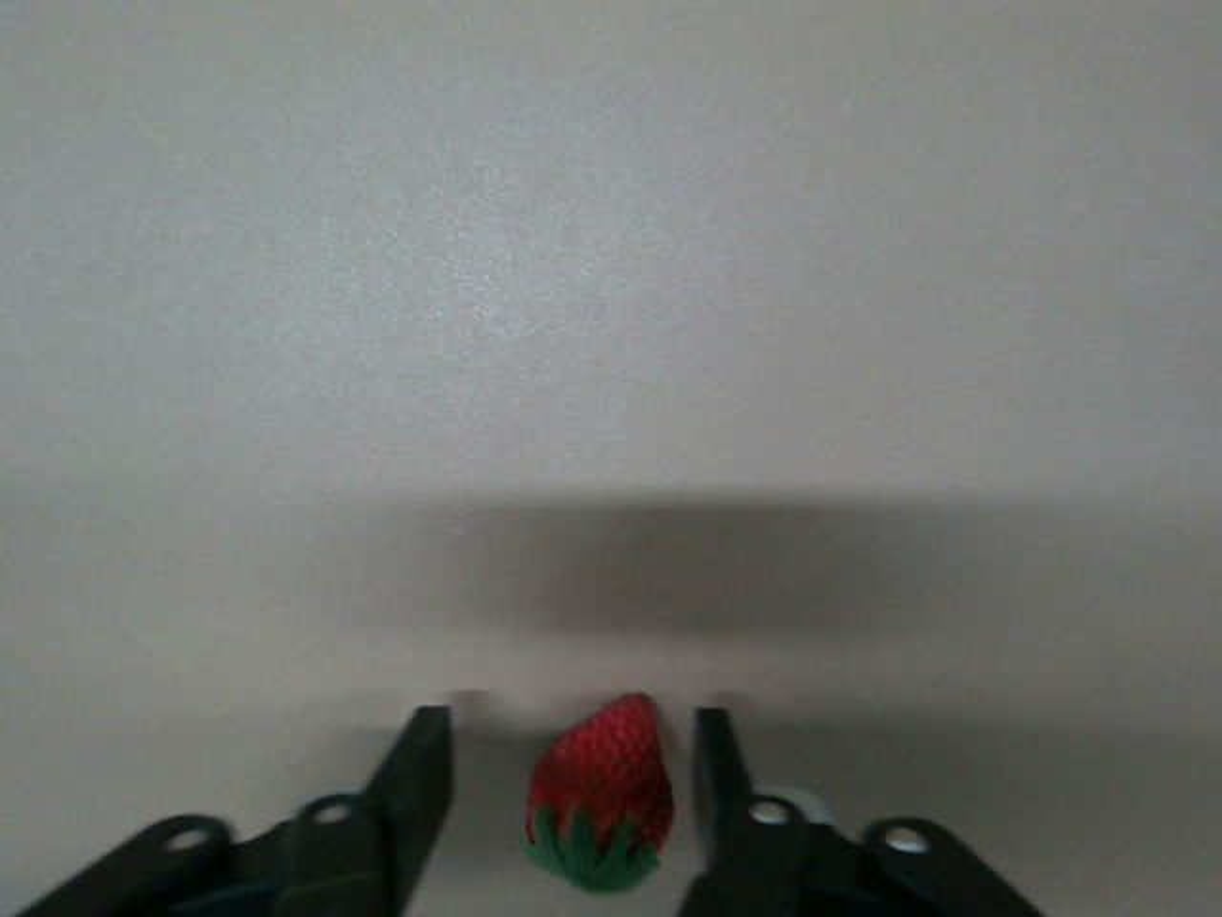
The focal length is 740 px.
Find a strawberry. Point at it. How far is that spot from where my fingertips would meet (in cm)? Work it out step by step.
Where the fingertips would meet: pixel (570, 746), depth ≈ 16.4 cm
Strawberry: pixel (598, 799), depth ≈ 14.7 cm
Ahead = object depth − fingertip depth = 14.7 − 16.4 = -1.7 cm
Right of the fingertips ≈ 0.7 cm
Down from the fingertips ≈ 0.4 cm
Total distance = √(ahead² + right² + down²) = √((-1.7)² + 0.7² + 0.4²) = 1.9 cm
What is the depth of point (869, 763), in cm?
17.0
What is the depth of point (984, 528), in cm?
16.6
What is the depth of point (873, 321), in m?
0.162
